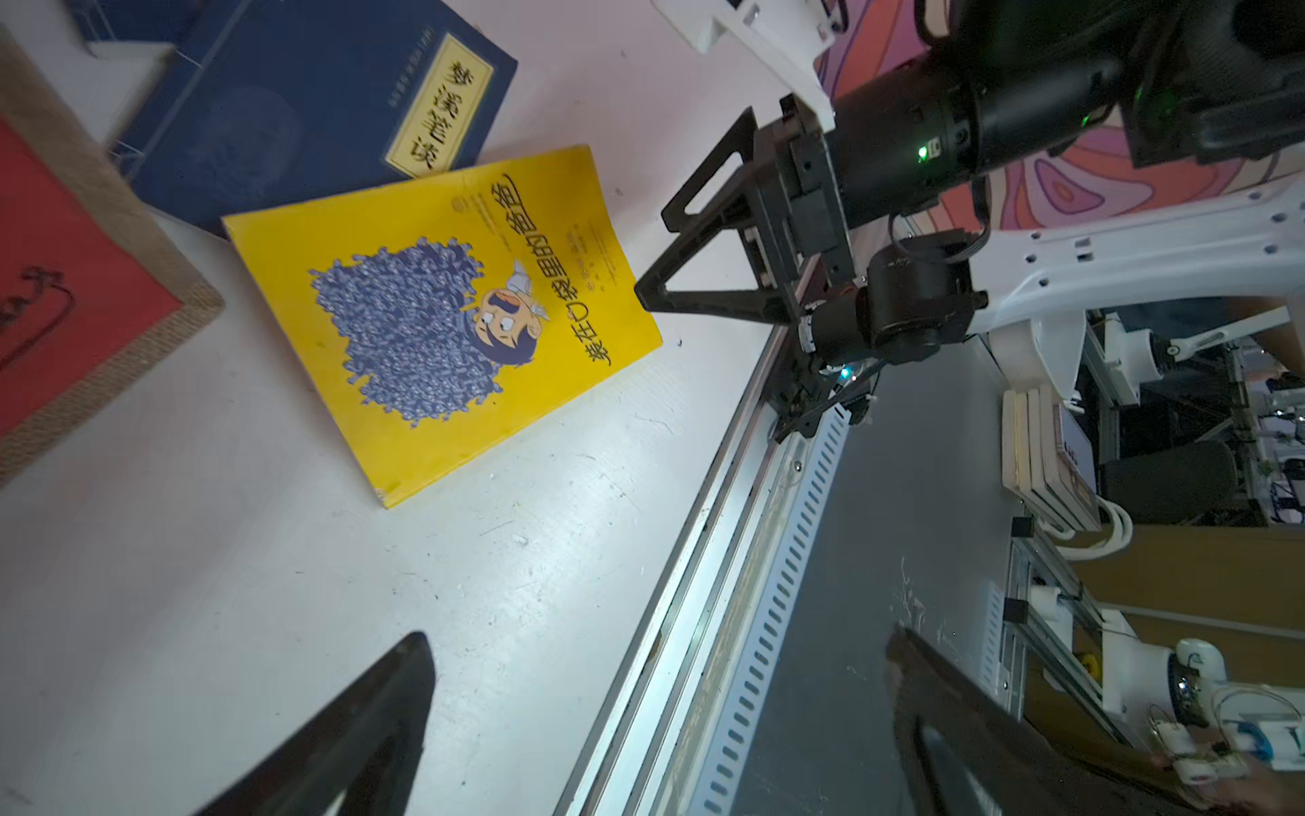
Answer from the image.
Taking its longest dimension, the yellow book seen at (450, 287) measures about twenty-one centimetres.
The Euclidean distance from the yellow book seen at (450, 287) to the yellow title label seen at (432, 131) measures ten centimetres.
